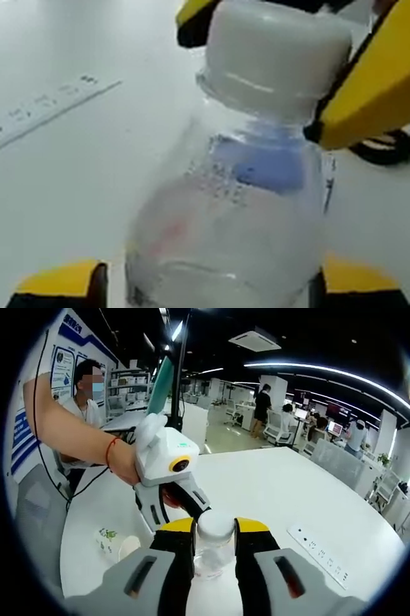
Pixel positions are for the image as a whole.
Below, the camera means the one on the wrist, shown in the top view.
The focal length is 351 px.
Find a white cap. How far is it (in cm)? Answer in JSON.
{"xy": [279, 47], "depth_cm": 6.4}
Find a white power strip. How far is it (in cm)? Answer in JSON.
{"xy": [15, 122], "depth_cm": 31.9}
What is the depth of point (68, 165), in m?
0.279
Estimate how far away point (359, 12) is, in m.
2.144
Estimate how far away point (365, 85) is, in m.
0.069
